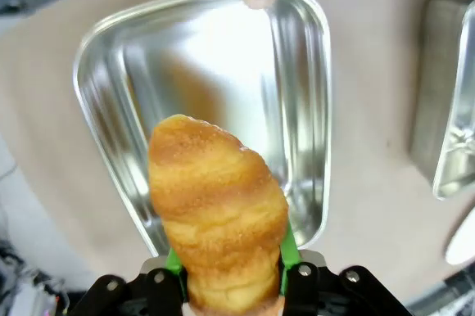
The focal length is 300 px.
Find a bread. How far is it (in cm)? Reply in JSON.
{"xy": [219, 201], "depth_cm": 10.5}
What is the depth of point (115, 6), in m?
0.163
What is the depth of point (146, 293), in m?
0.095
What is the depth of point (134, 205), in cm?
18.7
